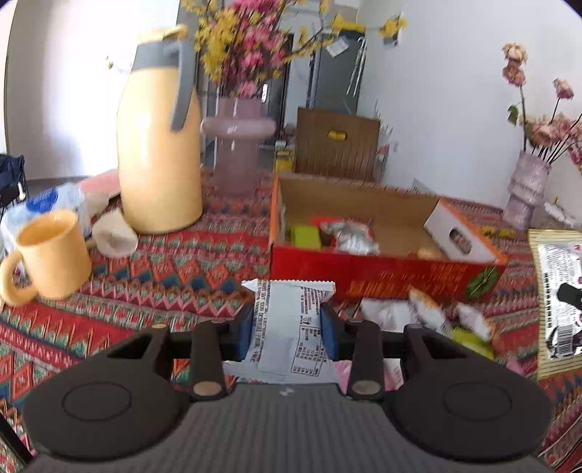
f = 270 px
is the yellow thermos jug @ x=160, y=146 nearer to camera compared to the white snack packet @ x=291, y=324 Nope
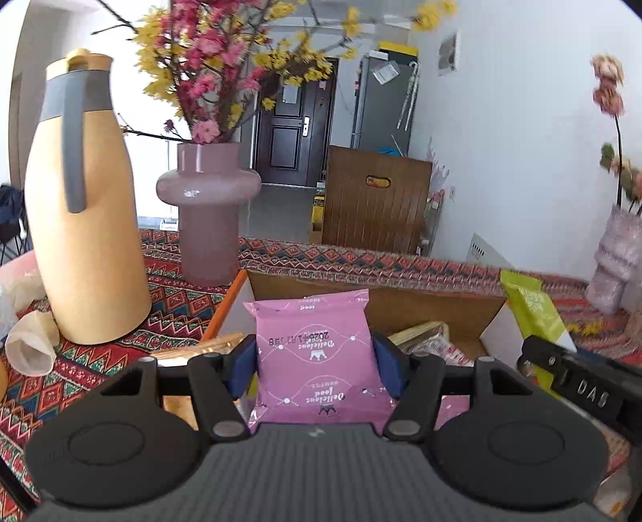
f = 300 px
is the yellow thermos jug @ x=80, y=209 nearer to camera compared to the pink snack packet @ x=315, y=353 Nope
